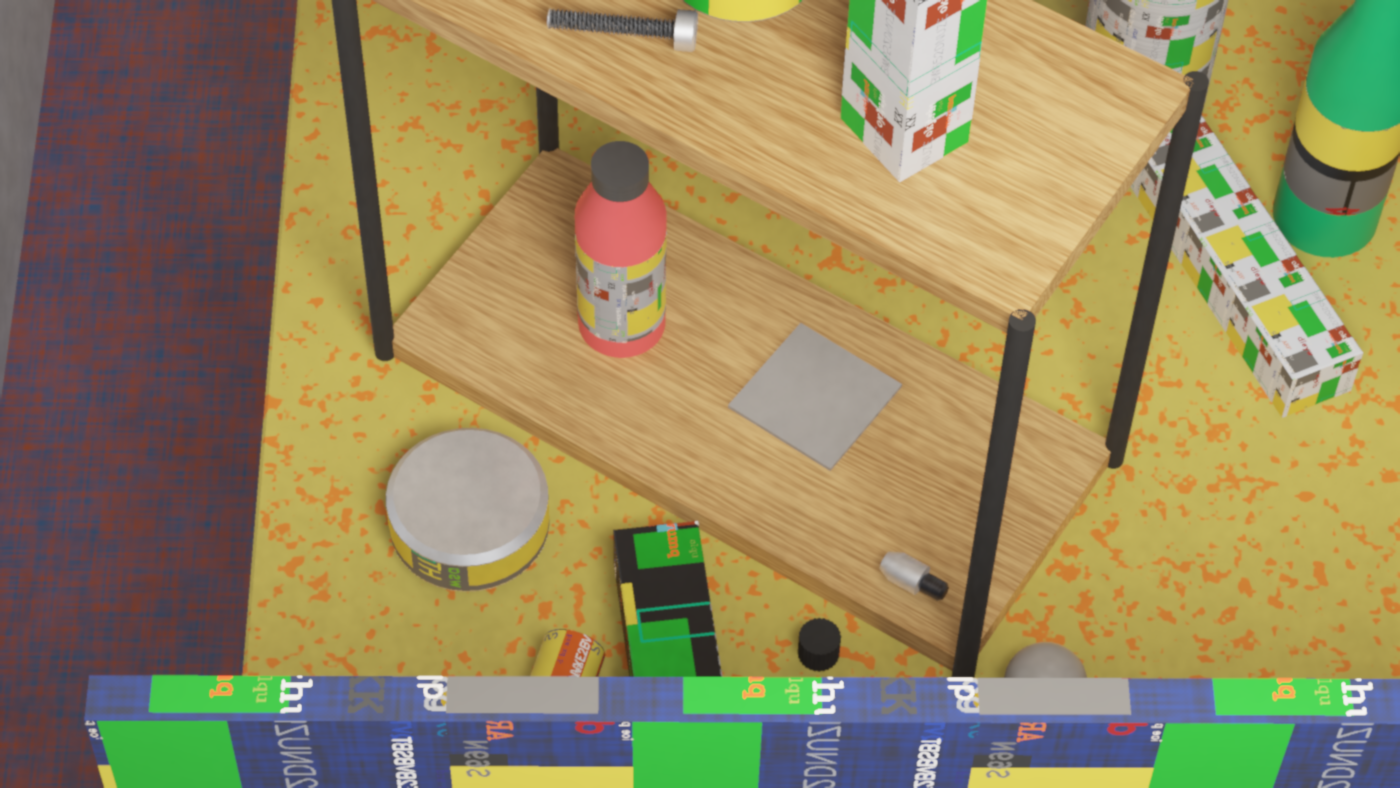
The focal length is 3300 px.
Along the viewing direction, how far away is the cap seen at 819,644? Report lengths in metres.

1.70

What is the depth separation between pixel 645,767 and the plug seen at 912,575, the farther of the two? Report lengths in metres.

0.38

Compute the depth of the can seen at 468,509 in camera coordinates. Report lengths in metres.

1.72

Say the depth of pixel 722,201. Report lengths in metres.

1.88

